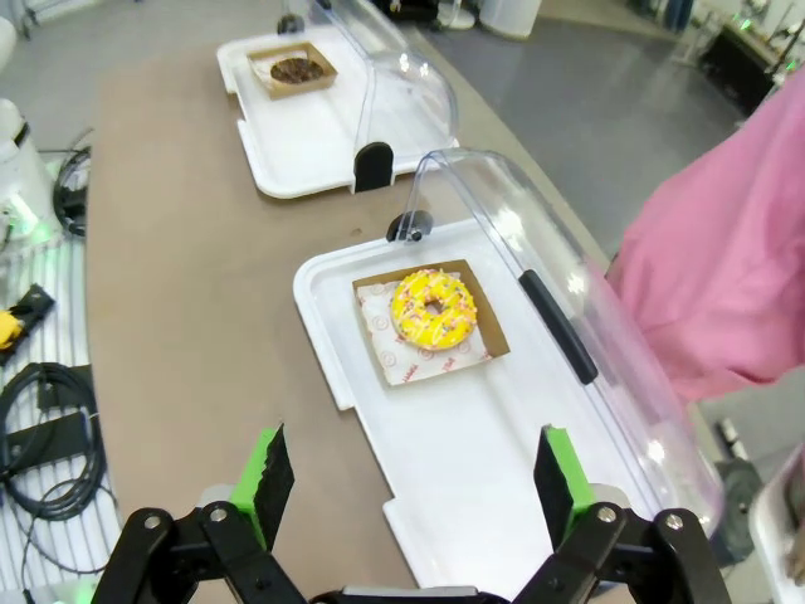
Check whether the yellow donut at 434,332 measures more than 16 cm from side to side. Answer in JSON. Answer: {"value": false}
